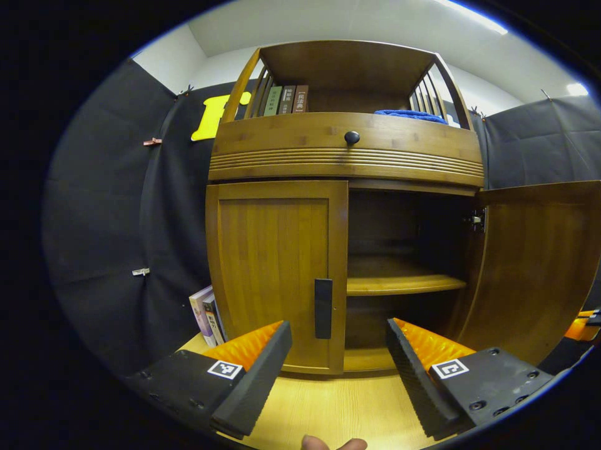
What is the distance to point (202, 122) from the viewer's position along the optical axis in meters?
0.800

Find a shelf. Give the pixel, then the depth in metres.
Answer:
[405, 284], 0.341 metres

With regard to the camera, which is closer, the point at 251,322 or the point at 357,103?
the point at 251,322

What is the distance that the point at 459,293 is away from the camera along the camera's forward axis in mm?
316

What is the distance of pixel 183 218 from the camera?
0.841m

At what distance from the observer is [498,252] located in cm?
20.8

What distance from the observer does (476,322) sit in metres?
0.231

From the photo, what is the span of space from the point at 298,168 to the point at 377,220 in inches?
16.88

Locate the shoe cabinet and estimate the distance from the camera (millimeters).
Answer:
(346, 206), 333 millimeters

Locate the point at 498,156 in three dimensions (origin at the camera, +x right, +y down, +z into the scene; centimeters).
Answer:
(116.2, -50.2, 69.2)

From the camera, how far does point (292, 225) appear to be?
1.161 ft

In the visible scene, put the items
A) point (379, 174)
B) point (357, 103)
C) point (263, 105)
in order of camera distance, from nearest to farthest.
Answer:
point (379, 174)
point (263, 105)
point (357, 103)

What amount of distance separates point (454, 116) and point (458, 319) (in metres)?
1.163

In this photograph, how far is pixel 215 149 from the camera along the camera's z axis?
1.214 feet

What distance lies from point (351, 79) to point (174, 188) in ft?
3.103

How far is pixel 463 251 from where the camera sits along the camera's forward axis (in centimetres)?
32.3

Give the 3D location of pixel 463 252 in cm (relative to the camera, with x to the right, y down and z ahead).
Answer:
(34.8, 6.8, 32.3)

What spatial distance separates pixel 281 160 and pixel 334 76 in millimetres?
582

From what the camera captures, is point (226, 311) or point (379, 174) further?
point (226, 311)
